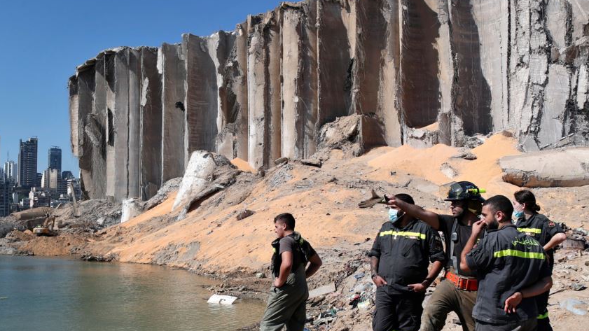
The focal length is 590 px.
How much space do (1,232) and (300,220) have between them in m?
25.1

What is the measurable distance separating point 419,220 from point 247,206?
61.8 ft

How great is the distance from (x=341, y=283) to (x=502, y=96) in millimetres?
17408

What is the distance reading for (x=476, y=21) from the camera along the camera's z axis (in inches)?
1067

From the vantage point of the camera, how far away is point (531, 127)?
76.8 ft

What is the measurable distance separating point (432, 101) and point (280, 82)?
10.2 m

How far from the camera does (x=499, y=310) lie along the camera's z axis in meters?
3.79

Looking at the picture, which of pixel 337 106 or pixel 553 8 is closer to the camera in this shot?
pixel 553 8

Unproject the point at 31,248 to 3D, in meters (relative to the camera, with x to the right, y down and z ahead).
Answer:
(-13.60, 4.31, 29.39)

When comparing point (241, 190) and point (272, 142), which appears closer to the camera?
point (241, 190)

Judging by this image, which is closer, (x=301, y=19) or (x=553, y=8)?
(x=553, y=8)

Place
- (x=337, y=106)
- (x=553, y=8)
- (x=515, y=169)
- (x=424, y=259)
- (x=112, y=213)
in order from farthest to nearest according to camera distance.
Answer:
1. (x=112, y=213)
2. (x=337, y=106)
3. (x=553, y=8)
4. (x=515, y=169)
5. (x=424, y=259)

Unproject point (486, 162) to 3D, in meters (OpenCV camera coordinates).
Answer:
(6.77, -0.11, 21.47)

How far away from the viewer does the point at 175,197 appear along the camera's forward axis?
3438 centimetres

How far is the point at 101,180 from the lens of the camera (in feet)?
160

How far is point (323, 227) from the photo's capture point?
16781 mm

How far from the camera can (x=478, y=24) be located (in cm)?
2707

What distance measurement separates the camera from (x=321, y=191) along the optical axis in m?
20.9

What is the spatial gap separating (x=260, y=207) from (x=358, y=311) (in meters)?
14.4

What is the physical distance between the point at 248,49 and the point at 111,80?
16.6 meters

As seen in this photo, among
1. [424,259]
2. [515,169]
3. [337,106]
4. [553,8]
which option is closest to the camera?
[424,259]

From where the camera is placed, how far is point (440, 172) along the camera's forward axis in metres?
22.1

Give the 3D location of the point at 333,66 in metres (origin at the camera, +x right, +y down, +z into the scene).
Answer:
(2.10, -5.39, 32.34)
